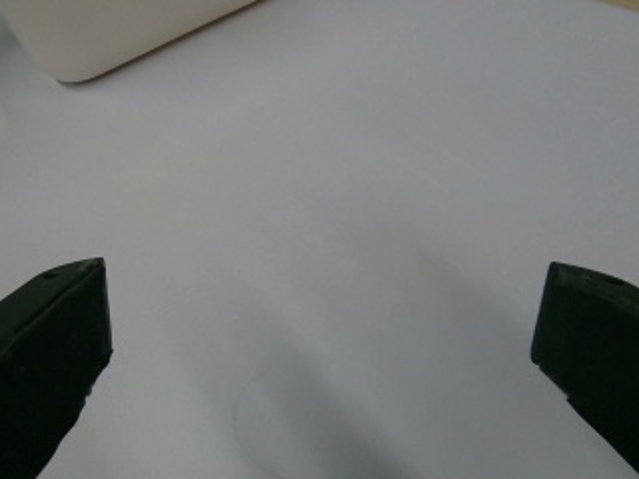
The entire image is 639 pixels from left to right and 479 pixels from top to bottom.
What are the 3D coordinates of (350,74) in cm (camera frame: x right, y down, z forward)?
(2.1, -11.3, 30.1)

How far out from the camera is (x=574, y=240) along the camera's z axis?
205mm

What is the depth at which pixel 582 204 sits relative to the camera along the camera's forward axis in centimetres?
21.8

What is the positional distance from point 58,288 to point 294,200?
0.17 metres

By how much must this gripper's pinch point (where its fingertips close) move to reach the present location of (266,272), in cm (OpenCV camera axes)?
(-2.3, 0.9, 9.2)

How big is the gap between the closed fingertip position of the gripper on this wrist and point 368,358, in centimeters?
7.8

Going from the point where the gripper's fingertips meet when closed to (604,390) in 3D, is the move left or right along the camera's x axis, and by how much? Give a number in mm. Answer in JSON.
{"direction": "right", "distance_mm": 51}

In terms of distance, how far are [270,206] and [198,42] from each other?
0.654ft

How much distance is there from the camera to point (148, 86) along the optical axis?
31.3cm

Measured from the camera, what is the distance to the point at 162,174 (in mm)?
252

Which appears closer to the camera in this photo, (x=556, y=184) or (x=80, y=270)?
(x=80, y=270)

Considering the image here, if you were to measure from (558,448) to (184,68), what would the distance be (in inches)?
12.67

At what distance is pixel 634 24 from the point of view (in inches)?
12.22

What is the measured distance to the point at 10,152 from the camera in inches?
11.02

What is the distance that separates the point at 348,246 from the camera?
0.21m

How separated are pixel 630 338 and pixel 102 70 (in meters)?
0.36

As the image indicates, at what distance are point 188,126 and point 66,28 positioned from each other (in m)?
0.12

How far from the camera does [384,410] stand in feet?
0.53

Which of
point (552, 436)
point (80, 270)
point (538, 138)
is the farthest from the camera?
point (538, 138)

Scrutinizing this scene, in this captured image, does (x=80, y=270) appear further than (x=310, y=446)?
No

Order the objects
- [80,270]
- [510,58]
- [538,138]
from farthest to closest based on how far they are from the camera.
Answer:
[510,58] > [538,138] > [80,270]

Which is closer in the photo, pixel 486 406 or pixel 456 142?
pixel 486 406

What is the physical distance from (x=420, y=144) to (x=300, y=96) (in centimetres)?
8.9

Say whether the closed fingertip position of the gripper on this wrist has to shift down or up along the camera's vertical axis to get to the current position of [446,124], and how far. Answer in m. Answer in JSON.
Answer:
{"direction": "up", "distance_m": 0.074}

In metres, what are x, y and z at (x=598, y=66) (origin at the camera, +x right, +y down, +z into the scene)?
(0.172, -0.107, 0.285)

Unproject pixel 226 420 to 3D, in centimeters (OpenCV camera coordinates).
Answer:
(-3.6, 6.9, 16.4)

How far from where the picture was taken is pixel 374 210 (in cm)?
22.3
